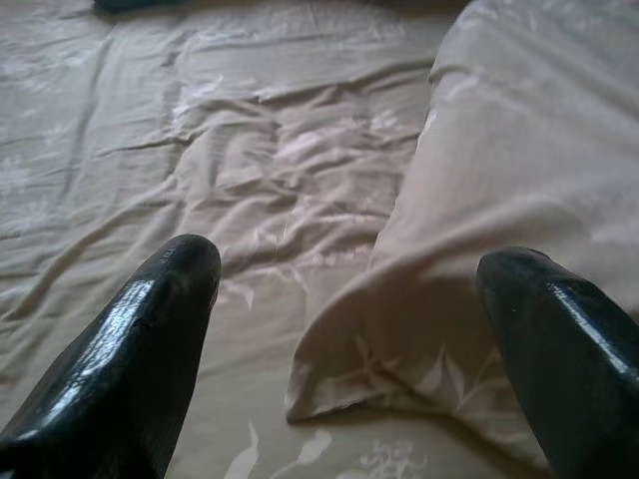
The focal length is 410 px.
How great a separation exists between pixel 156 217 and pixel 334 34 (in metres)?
0.52

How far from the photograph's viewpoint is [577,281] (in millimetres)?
74

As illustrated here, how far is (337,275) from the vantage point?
0.42m

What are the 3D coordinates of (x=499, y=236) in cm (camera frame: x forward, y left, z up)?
(29.9, -13.0, 0.4)

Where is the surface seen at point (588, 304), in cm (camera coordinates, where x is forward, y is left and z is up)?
(6.8, -4.5, -1.1)

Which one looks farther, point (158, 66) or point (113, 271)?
point (158, 66)

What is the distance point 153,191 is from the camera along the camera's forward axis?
1.705 ft

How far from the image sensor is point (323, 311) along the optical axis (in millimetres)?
324

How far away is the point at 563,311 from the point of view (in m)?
0.07

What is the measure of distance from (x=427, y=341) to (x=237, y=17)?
2.625 ft

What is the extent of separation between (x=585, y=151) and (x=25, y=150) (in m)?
0.73

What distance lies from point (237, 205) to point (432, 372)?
0.30 m

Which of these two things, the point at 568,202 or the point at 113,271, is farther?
the point at 113,271

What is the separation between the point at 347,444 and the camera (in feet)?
1.03

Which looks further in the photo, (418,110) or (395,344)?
(418,110)

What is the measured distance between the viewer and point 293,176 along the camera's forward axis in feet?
1.72

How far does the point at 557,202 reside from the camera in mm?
316

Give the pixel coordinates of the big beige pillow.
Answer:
[499,220]
